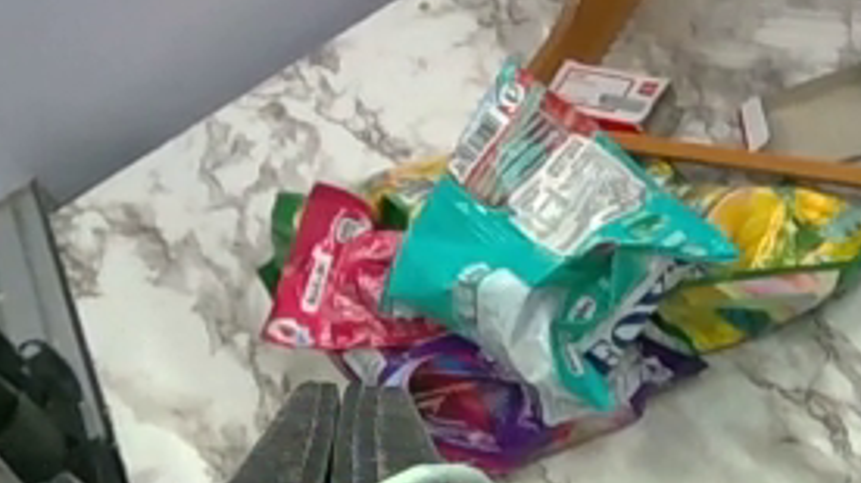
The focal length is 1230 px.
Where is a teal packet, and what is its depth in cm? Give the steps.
Pixel: (544, 250)
Opposite edges: (441, 179), (644, 328)
Span in pixels = √((644 − 441)² + (328 − 179)²) = 252 px
Actual span ≈ 11.2 cm
Depth = focal length × actual span / span in pixels = 1230 × 11.2 / 252 = 54.7 cm
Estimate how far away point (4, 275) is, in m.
0.845
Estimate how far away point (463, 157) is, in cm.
54.9
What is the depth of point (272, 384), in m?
0.675
